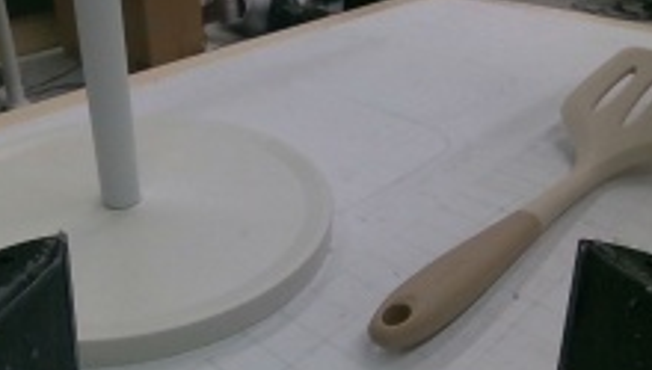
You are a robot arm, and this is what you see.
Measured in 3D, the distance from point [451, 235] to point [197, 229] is 4.8 in.
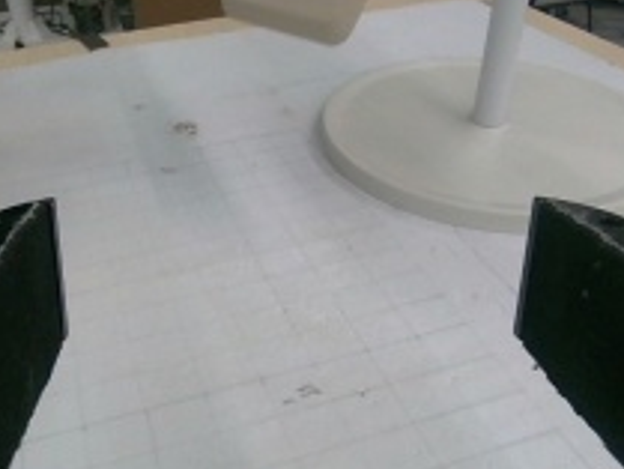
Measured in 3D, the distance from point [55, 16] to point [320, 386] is 83.0 in.
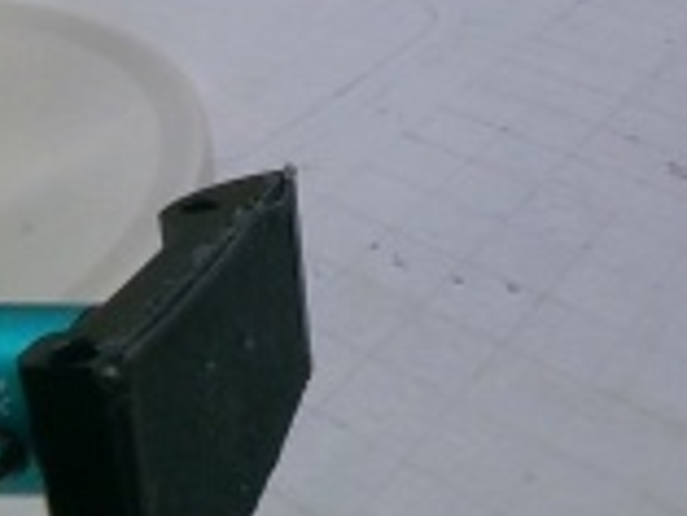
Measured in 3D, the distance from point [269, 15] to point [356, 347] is 6.9 in.
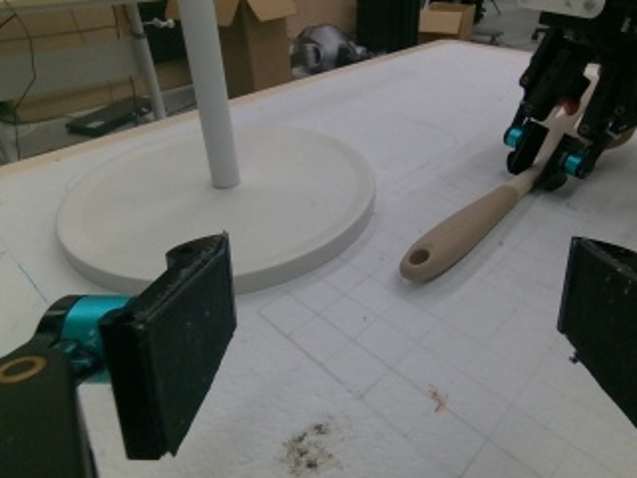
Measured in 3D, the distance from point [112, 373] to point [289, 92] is 18.6 in.
